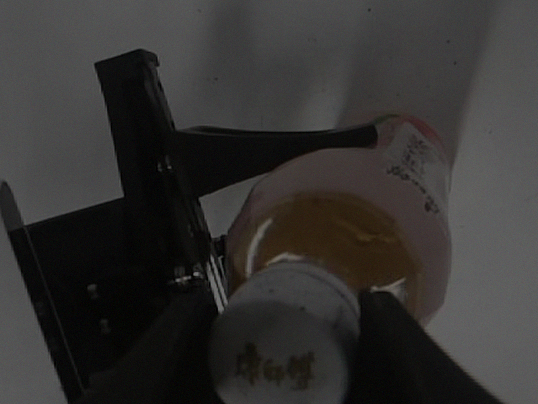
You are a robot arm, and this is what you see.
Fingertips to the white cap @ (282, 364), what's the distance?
0.6 inches
